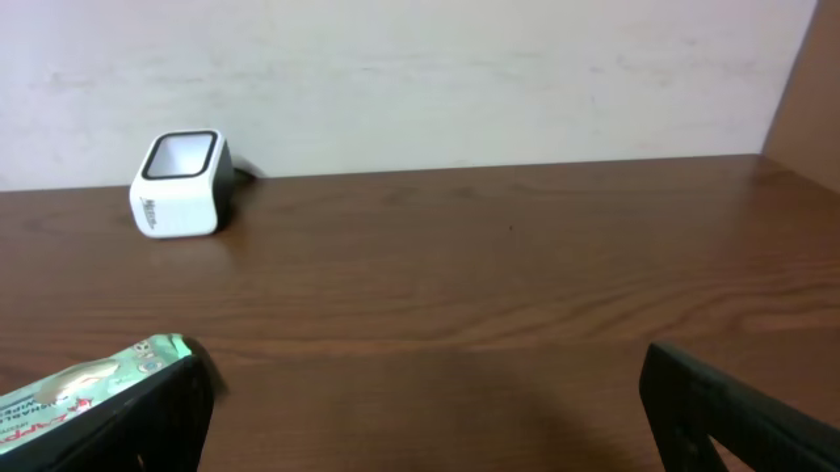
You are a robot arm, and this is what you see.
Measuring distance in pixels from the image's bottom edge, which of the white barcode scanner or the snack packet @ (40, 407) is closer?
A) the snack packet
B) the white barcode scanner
A

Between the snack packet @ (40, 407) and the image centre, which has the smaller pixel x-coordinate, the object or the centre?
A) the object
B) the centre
A

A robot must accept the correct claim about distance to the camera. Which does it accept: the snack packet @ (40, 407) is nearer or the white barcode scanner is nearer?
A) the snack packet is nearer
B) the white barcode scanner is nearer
A

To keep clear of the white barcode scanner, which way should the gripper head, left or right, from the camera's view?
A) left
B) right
B

